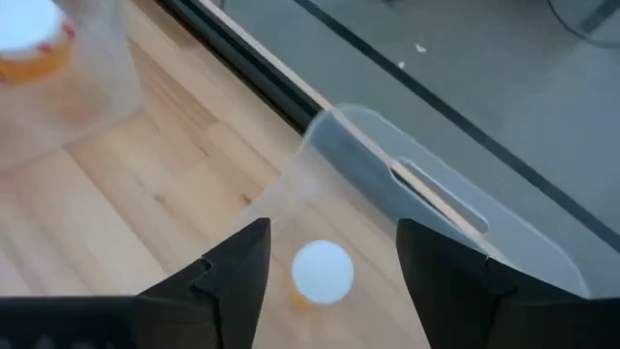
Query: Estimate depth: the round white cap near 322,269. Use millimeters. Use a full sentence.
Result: Measured from the camera, the round white cap near 322,269 is 124 millimeters away.
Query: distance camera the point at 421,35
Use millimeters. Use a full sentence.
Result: The camera is separated from the point at 421,35 by 1620 millimeters.
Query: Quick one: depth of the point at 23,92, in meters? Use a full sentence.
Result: The depth of the point at 23,92 is 0.175 meters.
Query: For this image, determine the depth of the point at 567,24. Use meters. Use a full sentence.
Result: The point at 567,24 has a depth from the camera of 1.839 meters.
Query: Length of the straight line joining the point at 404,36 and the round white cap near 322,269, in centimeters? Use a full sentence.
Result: The estimated distance from the round white cap near 322,269 to the point at 404,36 is 173.0 centimeters.
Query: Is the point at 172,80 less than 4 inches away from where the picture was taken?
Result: No
